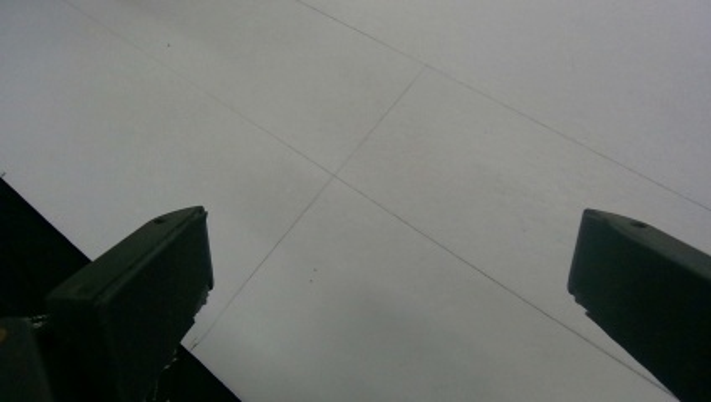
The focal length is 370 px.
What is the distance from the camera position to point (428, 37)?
0.765ft

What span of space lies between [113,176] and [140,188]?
0.061 ft

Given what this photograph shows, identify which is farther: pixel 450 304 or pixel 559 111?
pixel 559 111

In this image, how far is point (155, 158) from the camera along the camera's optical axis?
207mm

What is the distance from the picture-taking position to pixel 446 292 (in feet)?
0.565

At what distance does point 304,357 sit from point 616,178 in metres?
0.183

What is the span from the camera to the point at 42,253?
0.186 meters

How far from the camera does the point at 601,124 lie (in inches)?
8.01

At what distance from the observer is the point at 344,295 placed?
174 millimetres

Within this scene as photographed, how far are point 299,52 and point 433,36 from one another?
8.7 cm

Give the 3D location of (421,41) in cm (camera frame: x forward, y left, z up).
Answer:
(23.2, -4.3, 10.2)

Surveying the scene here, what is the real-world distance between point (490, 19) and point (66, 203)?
277 millimetres

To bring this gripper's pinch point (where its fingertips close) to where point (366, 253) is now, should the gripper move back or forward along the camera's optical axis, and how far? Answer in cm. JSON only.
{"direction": "forward", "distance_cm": 6.9}

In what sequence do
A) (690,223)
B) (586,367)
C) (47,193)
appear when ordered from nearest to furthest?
(586,367)
(690,223)
(47,193)

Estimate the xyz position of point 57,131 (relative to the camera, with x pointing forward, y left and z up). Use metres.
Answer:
(0.216, 0.177, 0.041)

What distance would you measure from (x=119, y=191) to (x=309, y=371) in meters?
0.141

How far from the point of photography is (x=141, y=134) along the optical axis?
0.698 ft

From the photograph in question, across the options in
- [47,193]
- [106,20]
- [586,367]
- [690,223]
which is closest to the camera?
[586,367]

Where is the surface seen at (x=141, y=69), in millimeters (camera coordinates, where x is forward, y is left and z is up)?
(232, 137, 84)

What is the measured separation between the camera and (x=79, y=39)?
9.60 inches

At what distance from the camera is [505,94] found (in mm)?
214

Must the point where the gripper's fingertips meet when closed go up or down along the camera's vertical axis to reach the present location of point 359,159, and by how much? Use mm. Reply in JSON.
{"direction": "up", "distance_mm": 29}

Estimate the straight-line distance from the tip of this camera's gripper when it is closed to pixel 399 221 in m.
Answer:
0.076

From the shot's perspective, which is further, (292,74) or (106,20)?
(106,20)

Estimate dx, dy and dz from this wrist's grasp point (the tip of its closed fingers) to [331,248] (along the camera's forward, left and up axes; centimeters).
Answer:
(7.0, 2.1, -1.8)

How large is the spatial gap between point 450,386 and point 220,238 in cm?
13.0
